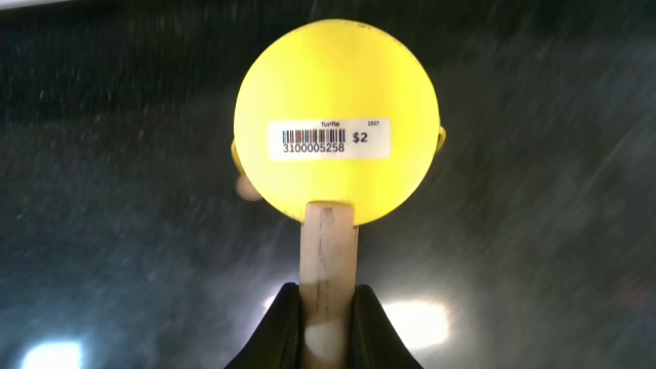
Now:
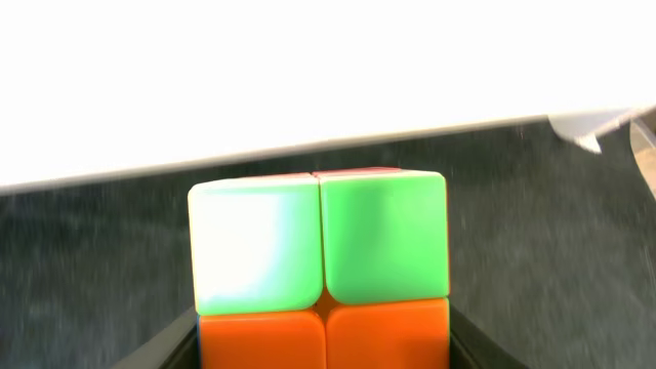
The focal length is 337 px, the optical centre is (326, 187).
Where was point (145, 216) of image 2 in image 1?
[454, 25]
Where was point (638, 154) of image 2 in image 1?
out of view
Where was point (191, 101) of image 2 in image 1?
out of view
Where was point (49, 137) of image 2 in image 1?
out of view
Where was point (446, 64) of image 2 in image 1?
out of view
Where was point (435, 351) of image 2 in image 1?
moved
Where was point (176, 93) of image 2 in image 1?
out of view
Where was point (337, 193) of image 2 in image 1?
moved
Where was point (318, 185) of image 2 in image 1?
moved
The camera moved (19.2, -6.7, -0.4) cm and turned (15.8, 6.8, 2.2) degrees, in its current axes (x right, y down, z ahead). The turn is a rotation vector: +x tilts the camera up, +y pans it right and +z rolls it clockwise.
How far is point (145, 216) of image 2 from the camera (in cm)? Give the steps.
Same point in image 1: (454, 25)
Lens distortion: small
Corrected for the turn = (454, 25) rotated by (-15.8, -6.8, -2.2) degrees = (397, 128)
Disparity in x = 397 − 145 = 252 px
Pixels from centre = 397 − 326 = 71 px
Depth = (focal length × move right − pixels from centre × move ahead) / disparity = (337 × 19.2 − 71 × (-0.4)) / 252 = (6470.4 − (-28.4)) / 252 = 6498.8 / 252 = 25.8 cm
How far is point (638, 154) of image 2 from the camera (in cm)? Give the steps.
Same point in image 1: out of view, so can't triangulate
Depth by eye ≈ 29.8 cm
